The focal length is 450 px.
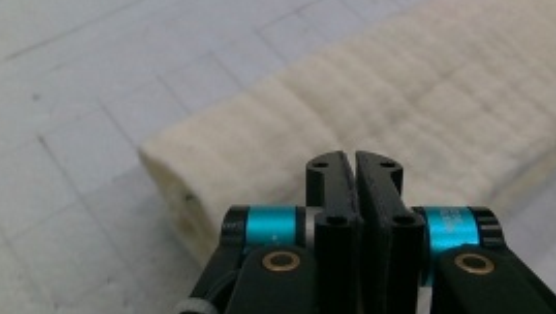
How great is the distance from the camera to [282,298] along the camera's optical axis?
62 mm

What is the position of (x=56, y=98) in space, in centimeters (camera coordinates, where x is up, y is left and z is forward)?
(1.8, 6.6, 13.9)

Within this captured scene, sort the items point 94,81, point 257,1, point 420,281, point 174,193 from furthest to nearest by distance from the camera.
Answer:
point 257,1
point 94,81
point 174,193
point 420,281

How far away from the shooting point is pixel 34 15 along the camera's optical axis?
0.508 ft

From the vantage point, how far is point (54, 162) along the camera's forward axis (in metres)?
0.128

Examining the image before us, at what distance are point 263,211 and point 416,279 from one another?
0.098ft

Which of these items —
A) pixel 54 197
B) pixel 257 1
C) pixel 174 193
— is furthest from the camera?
pixel 257 1

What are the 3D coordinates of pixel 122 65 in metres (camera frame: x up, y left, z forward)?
(0.030, 0.050, 0.149)

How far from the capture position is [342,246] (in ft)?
0.251

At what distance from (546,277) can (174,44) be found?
0.139 metres

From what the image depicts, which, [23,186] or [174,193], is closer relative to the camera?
[174,193]

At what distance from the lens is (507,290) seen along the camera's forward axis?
0.061 metres

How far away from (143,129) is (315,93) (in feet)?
0.172

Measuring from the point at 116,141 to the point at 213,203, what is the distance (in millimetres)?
51

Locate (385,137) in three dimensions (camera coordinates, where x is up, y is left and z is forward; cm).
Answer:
(0.6, -3.0, 12.5)

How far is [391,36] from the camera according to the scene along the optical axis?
159 millimetres

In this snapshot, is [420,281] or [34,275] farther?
[34,275]

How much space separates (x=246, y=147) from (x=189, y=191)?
1.9 centimetres

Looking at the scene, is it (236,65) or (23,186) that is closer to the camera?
(23,186)

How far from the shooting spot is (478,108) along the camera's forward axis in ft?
0.442

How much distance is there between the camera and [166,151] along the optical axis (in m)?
0.103

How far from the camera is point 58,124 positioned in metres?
0.135

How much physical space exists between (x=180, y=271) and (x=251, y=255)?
0.164 ft
